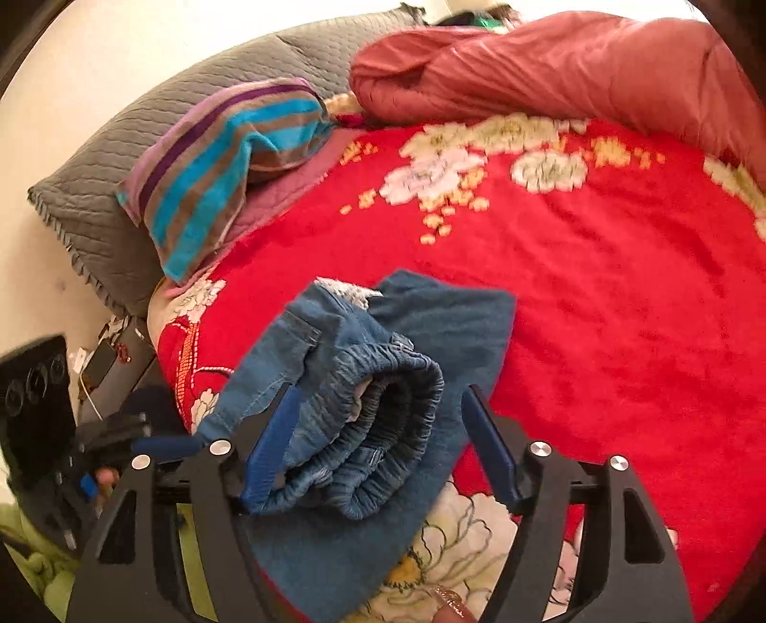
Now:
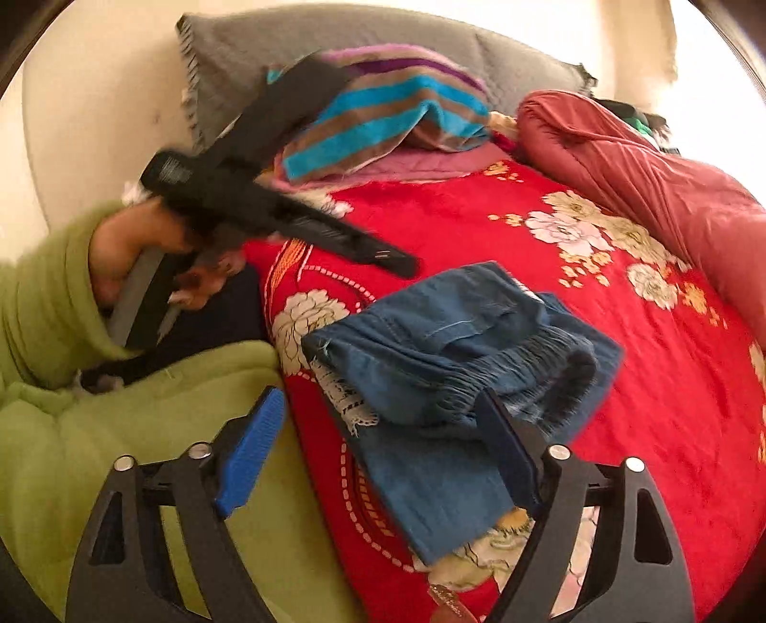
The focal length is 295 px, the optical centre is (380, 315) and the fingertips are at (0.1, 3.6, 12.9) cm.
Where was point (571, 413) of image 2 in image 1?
[427, 434]
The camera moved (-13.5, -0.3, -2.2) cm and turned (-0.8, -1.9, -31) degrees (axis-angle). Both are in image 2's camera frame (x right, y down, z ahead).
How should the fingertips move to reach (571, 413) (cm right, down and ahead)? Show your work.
In image 1: (427, 434)
Lens distortion: too large to triangulate
Depth by eye ≈ 16.1 cm
Right of the camera ≈ 12.9 cm
Down from the camera ≈ 6.7 cm
From the fingertips = (right, down, depth) - fingertips = (12.9, 6.7, 16.1) - (0.1, 3.6, 12.9) = (12.8, 3.1, 3.2) cm
Would the fingertips close on that exact spot? no
